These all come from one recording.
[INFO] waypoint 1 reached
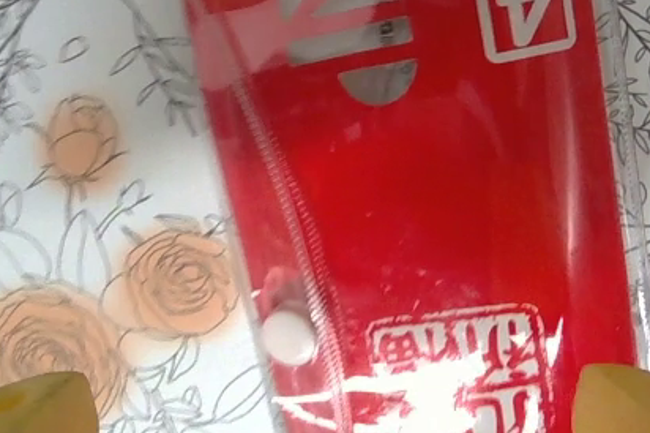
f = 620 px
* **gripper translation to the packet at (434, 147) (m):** 0.020 right, then 0.023 up, then 0.043 forward
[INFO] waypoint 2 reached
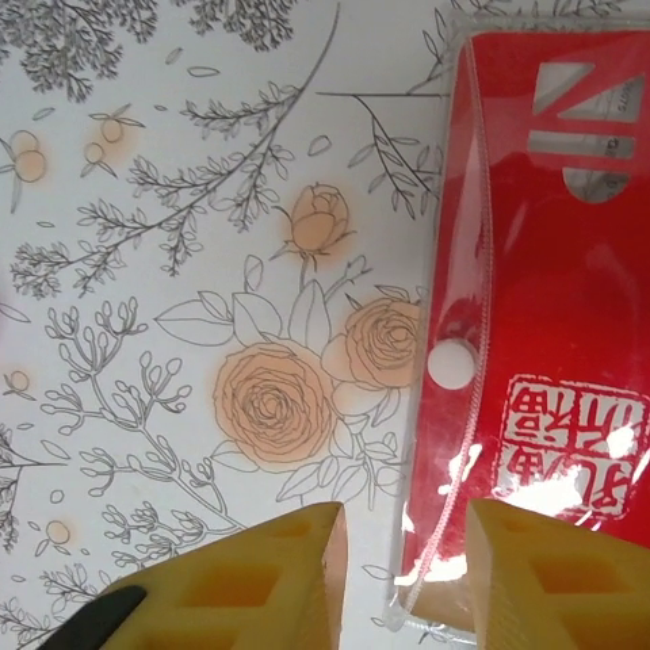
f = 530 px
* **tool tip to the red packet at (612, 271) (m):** 0.080
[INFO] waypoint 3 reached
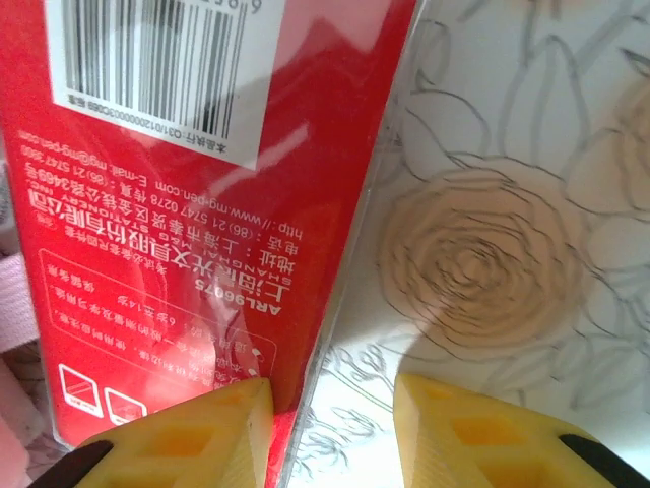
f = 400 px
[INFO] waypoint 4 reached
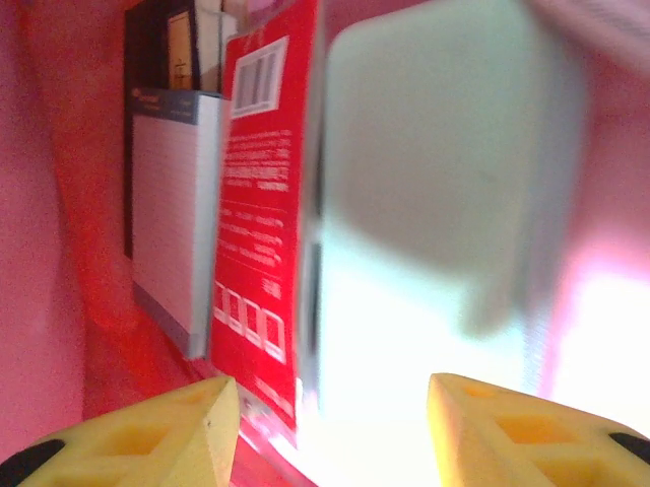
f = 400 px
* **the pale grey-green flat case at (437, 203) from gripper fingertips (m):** 0.058
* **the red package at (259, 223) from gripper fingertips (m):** 0.087
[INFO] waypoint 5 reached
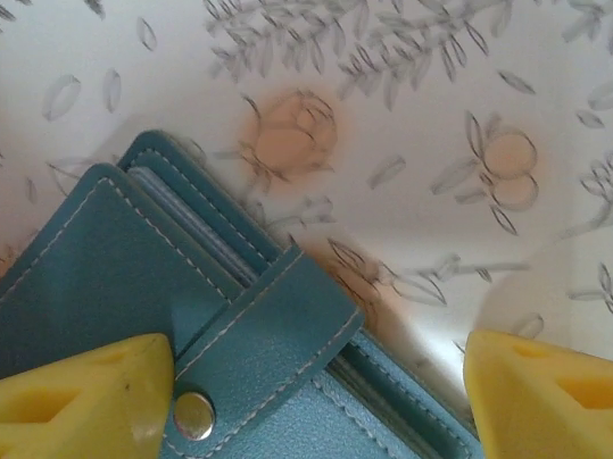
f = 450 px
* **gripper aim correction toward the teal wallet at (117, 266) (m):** 0.043 left, then 0.016 up
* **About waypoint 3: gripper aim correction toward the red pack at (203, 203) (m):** 0.027 left, then 0.044 up
